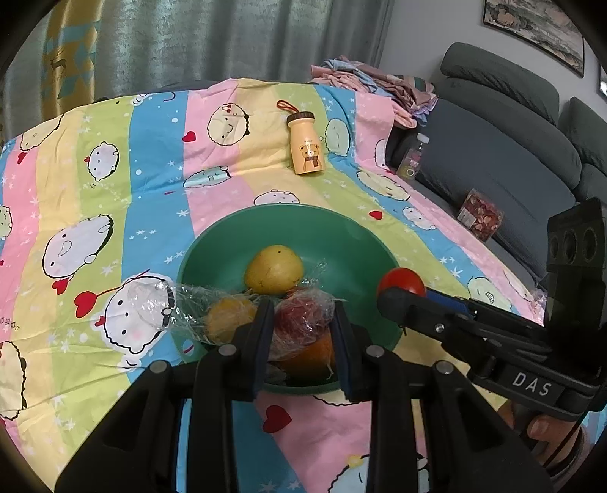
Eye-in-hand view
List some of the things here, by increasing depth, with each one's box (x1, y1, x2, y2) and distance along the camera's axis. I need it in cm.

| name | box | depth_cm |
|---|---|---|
| clear plastic bag | [269, 287, 335, 361] | 11.5 |
| clear plastic bag | [264, 363, 288, 386] | 16.8 |
| yellow pear | [244, 245, 304, 295] | 23.0 |
| green bowl | [178, 204, 402, 395] | 26.5 |
| clear plastic bag | [298, 260, 328, 289] | 27.0 |
| orange bottle | [277, 100, 325, 175] | 46.1 |
| red snack package | [457, 189, 503, 242] | 49.8 |
| folded clothes pile | [311, 55, 438, 128] | 56.6 |
| clear plastic bottle | [396, 133, 429, 180] | 65.0 |

